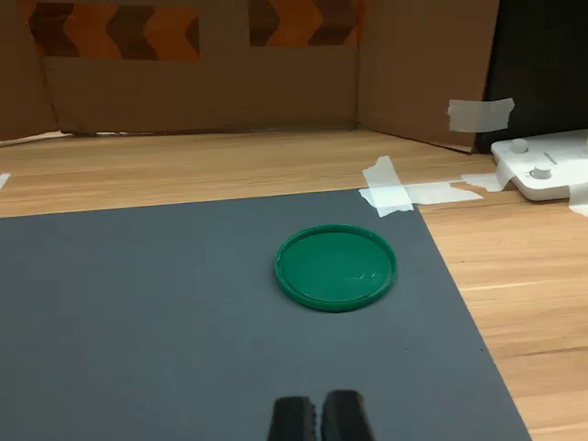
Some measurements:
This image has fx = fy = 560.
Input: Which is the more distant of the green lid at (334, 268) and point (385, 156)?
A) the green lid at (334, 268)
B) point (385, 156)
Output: B
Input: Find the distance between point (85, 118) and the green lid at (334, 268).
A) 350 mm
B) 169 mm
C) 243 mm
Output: A
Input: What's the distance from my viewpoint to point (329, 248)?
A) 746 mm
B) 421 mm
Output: B
